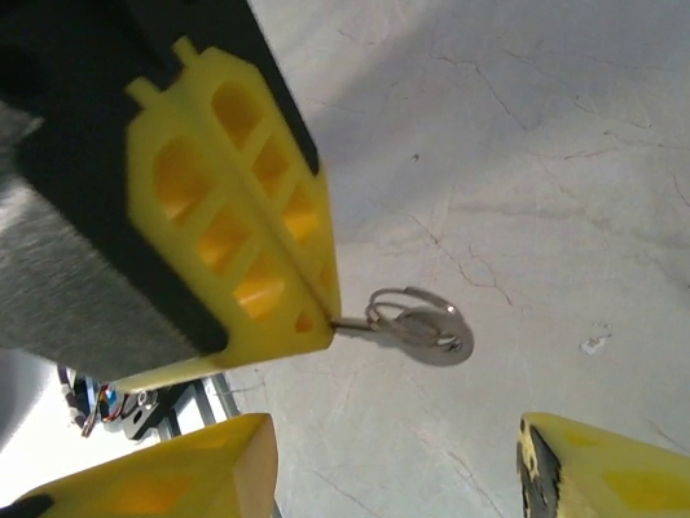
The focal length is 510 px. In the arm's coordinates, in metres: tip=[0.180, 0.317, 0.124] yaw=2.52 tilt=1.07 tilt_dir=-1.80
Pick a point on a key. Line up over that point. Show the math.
Key: pixel (426, 328)
Where the gripper would land: (583, 472)
Error right in the image ≈ 0.005 m (measured parallel to the ground, though from here the point appears left of the landing spot)
Error up in the image ≈ 0.020 m
Image right, in the arm's axes = (cos(yaw), sin(yaw)) = (cos(2.52), sin(2.52)) = (-0.813, 0.582)
Image up, in the arm's axes = (-sin(yaw), cos(yaw)) = (-0.582, -0.813)
Move = error right · image right + error up · image up = 0.005 · (-0.813, 0.582) + 0.020 · (-0.582, -0.813) = (-0.016, -0.013) m
New position = tip + move = (0.180, 0.317) + (-0.016, -0.013) = (0.164, 0.304) m
Distance to move = √((-0.016)² + (-0.013)²) = 0.021 m
Lined up before the move (within 0.02 m)? 0.021 ≥ 0.02, so no
